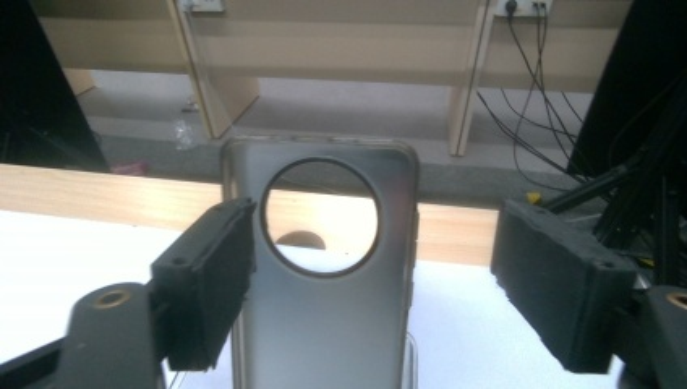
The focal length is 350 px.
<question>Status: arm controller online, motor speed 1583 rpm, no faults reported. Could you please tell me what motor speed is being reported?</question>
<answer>The reported motor speed is 1583 rpm.</answer>
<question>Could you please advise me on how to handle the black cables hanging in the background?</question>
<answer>Gently, without tugging</answer>
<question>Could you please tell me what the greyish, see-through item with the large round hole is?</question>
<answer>A phone case</answer>
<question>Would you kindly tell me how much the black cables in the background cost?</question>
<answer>I'm sorry, but I can't tell the price of the cables from the photo.</answer>
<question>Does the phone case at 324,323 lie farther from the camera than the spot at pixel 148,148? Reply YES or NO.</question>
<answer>NO.</answer>
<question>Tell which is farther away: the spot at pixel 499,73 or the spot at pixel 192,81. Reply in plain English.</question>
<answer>Comparing how far the spot at pixel 499,73 and the spot at pixel 192,81 are from the camera, the farther is the spot at pixel 192,81.</answer>
